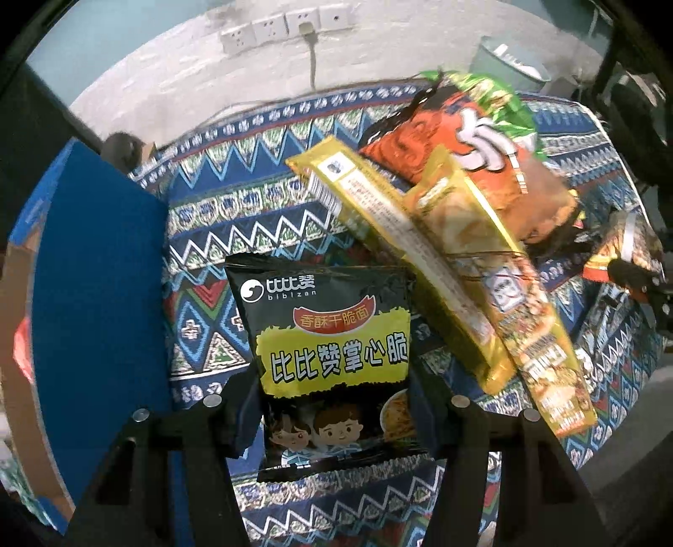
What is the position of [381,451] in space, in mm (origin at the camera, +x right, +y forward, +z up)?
(21, 97, -75)

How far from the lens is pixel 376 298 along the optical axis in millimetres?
103

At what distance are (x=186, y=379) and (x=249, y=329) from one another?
103 mm

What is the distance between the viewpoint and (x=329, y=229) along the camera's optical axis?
0.584 ft

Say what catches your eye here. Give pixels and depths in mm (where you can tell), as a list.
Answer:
- black snack packet [332, 357]: 95 mm
- blue box [96, 316]
- patterned cloth [236, 209]: 181 mm
- orange packet [462, 138]

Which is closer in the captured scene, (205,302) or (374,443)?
(374,443)

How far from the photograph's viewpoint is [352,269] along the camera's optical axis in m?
0.107

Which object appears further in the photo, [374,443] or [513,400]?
[513,400]

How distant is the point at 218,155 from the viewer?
0.192 metres

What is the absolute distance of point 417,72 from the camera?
0.626 m

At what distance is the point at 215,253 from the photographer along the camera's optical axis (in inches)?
6.78

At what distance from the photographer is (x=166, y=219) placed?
7.52 inches

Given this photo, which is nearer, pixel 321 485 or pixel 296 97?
pixel 321 485

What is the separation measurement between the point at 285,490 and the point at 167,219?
0.775 ft

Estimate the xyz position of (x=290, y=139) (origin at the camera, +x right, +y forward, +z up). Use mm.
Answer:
(-38, 194, 123)

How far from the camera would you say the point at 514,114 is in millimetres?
142

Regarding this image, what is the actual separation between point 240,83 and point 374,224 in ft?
2.497

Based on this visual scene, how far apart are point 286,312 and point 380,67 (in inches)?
34.77
